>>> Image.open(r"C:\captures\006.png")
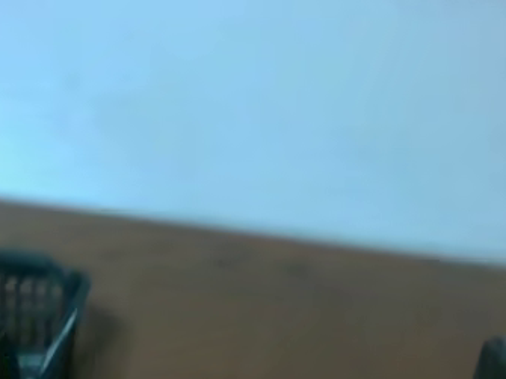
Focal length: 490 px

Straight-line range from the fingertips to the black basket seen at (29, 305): 333 mm.
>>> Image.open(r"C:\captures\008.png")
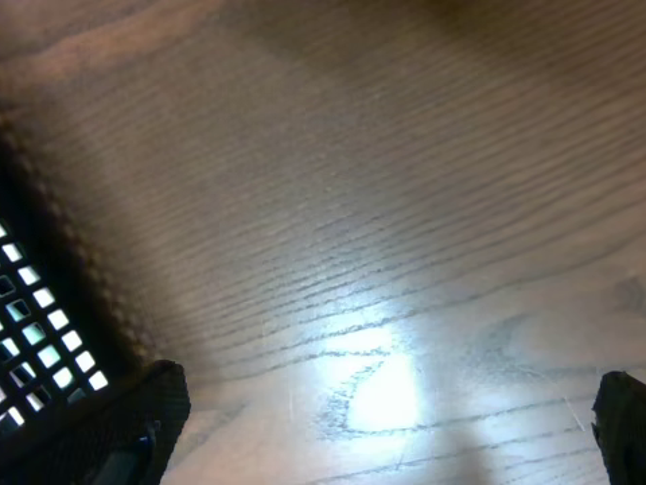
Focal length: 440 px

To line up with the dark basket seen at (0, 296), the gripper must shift left.
